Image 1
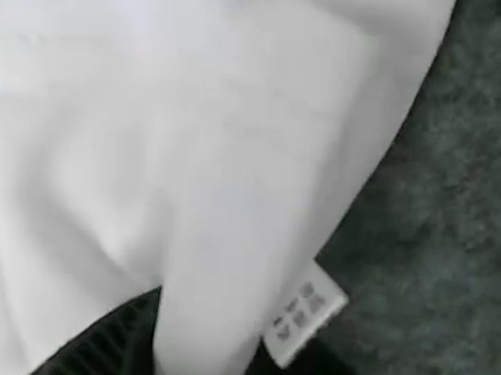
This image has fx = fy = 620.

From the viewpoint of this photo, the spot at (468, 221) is 106mm away.
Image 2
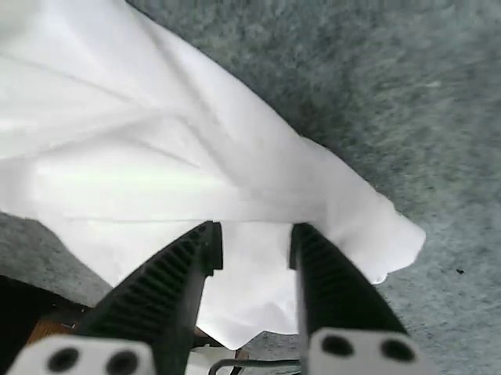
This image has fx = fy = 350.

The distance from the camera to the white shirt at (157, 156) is 129mm.
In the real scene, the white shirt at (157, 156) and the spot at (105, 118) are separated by 21mm, point to point.
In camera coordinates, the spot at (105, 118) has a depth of 118mm.
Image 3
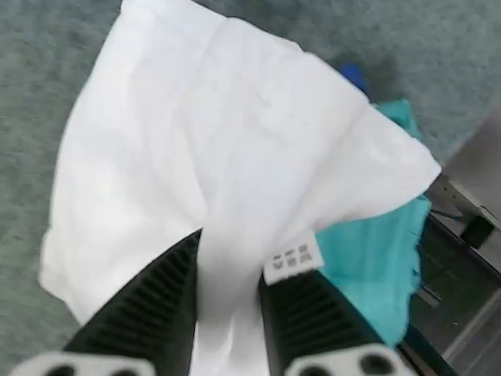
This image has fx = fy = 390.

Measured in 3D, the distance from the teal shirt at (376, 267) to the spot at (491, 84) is 146mm.
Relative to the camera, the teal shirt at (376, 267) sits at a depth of 241mm.
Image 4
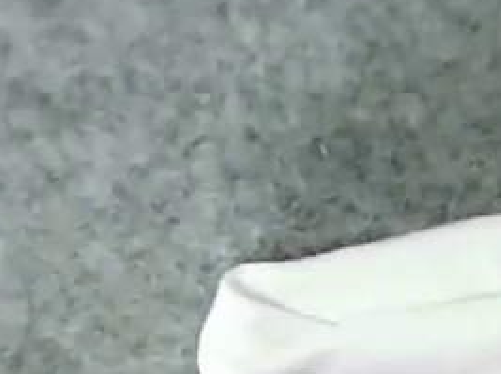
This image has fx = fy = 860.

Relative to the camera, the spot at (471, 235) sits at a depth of 104mm.
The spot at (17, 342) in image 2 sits 226mm from the camera.
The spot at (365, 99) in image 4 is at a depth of 101mm.
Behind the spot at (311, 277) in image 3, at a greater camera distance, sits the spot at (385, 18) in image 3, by 138mm.
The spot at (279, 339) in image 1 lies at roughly 109mm from the camera.
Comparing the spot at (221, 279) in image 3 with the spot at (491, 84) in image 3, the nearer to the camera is the spot at (221, 279) in image 3.
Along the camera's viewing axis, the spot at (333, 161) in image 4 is 104mm out.
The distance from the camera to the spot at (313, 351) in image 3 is 83mm.
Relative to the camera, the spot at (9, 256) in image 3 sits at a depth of 241mm.
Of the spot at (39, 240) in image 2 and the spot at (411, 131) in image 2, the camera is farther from the spot at (39, 240) in image 2.
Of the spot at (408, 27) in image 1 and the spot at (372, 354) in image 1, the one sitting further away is the spot at (372, 354) in image 1.
